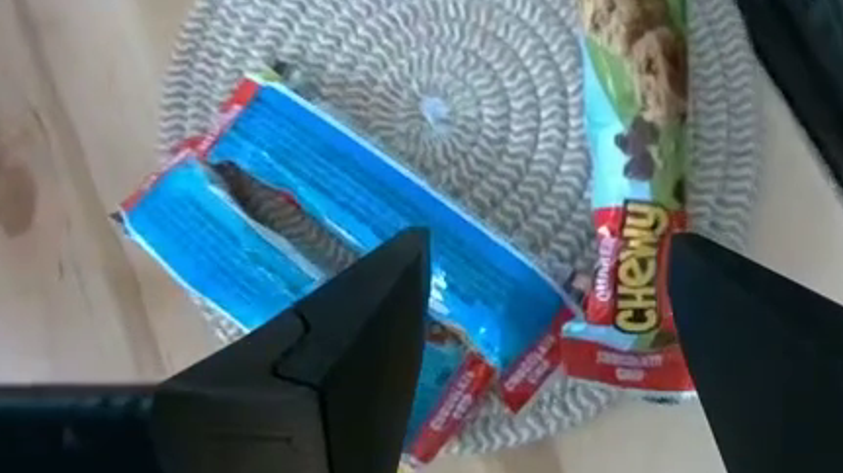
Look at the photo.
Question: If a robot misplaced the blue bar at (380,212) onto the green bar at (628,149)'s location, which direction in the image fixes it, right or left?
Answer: left

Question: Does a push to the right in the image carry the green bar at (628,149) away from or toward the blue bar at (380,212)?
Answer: away from

